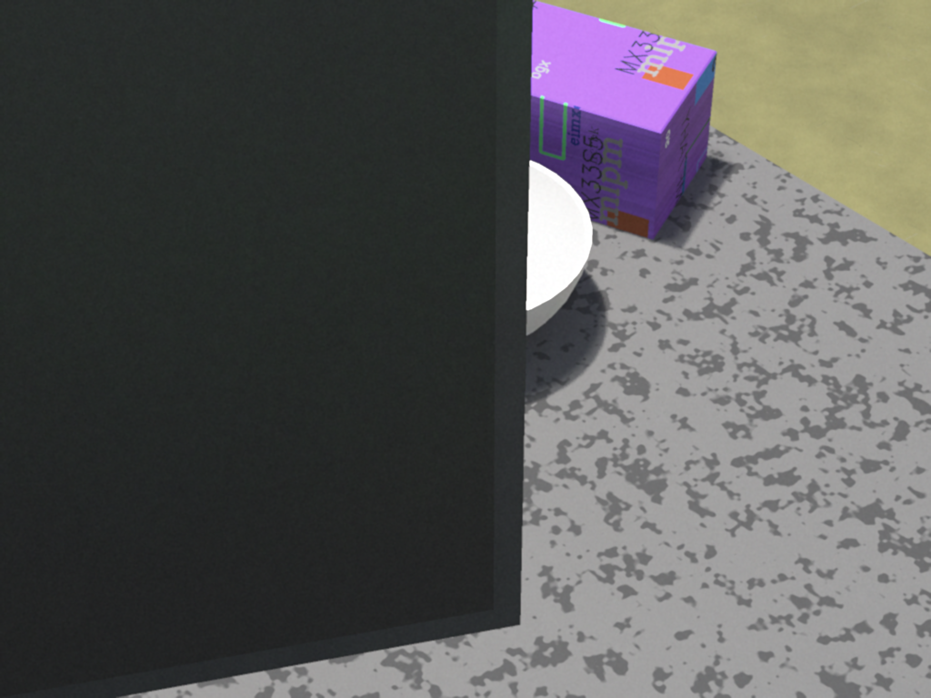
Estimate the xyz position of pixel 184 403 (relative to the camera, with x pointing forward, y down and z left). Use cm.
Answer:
(55.7, 1.5, 7.6)

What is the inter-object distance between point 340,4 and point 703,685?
42.6 cm

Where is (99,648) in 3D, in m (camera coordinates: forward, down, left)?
(0.620, 0.090, 0.110)

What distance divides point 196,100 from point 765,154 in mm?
1692

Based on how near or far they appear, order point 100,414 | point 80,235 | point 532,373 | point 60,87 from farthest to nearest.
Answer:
point 532,373 → point 100,414 → point 80,235 → point 60,87

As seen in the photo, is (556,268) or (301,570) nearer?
(301,570)

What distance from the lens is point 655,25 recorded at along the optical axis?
2295 mm

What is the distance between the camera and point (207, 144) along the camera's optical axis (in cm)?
49.8

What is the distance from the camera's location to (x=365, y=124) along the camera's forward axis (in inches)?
19.87

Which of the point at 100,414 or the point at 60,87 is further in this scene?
the point at 100,414

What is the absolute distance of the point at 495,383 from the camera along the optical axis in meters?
0.579

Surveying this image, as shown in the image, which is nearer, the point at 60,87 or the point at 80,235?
the point at 60,87

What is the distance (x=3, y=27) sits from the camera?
46.3 centimetres

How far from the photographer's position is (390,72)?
0.495 m

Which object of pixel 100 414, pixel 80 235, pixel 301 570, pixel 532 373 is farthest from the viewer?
pixel 532 373

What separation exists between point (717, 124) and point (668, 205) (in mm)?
1167

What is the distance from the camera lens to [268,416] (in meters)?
0.567

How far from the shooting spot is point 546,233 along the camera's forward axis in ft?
3.234

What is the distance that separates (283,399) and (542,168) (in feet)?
1.436

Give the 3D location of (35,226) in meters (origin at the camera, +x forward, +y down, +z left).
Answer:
(0.504, -0.030, 0.105)

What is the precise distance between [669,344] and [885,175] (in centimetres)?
120.2

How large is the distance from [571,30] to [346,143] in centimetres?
53.8

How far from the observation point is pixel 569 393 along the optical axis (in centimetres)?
94.3
